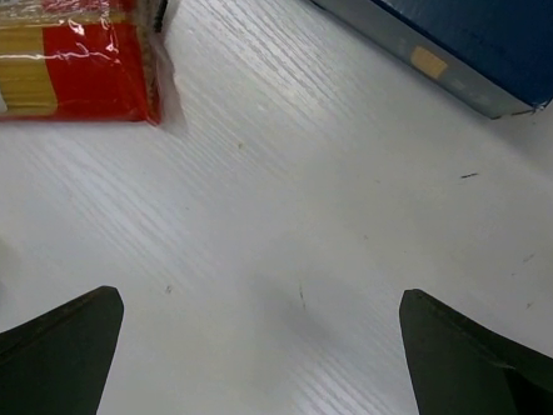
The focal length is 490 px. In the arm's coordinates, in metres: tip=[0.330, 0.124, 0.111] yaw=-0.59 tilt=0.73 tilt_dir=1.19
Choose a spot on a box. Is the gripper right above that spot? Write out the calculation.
Box: at (498, 20)
Going straight down, the gripper lands at: (304, 244)
Error right in the picture ≈ 0.068 m
Error up in the picture ≈ 0.082 m
Picture right, in the arm's axes = (cos(yaw), sin(yaw)) = (cos(-0.59), sin(-0.59)) = (0.831, -0.556)
Picture up, in the arm's axes = (-sin(yaw), cos(yaw)) = (0.556, 0.831)
Move = error right × picture right + error up × picture up = 0.068 × (0.831, -0.556) + 0.082 × (0.556, 0.831) = (0.102, 0.030) m
Goal = tip + move = (0.330, 0.124) + (0.102, 0.030) = (0.432, 0.154) m
Distance to move = √(0.102² + 0.030²) = 0.106 m
Lined up (within 0.02 m)? 0.106 ≥ 0.02, so no
